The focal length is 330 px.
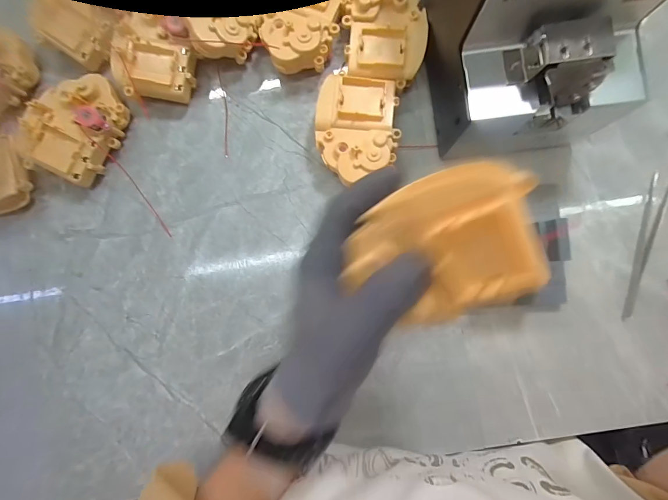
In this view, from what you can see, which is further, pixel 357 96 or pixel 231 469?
pixel 357 96

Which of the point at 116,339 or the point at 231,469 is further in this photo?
the point at 116,339

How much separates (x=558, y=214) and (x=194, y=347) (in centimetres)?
35.9

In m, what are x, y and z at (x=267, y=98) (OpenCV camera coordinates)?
(-0.066, -0.151, 0.326)

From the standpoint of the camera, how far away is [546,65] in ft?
0.709

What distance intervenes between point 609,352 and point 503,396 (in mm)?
103

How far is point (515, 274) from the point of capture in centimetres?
15.8

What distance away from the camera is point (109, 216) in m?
0.324

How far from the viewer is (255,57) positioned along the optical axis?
330 mm

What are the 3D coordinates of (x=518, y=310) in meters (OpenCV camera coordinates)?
(0.167, 0.055, 0.298)

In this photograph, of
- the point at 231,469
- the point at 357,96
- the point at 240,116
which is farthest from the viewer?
the point at 240,116

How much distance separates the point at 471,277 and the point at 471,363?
17.5cm

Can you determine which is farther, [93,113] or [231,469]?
[93,113]

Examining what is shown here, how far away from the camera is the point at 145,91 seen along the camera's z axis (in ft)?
1.001

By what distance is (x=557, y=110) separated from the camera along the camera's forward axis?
24.1cm

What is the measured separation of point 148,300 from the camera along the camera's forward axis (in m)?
0.317

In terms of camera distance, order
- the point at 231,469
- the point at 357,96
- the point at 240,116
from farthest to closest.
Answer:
the point at 240,116
the point at 357,96
the point at 231,469

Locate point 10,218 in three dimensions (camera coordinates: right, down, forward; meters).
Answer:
(-0.317, -0.031, 0.321)

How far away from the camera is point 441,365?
0.300 m

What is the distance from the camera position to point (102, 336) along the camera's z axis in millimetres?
314

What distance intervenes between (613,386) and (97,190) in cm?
52.0

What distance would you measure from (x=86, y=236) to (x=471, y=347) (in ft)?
1.260

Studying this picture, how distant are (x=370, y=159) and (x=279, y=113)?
113mm
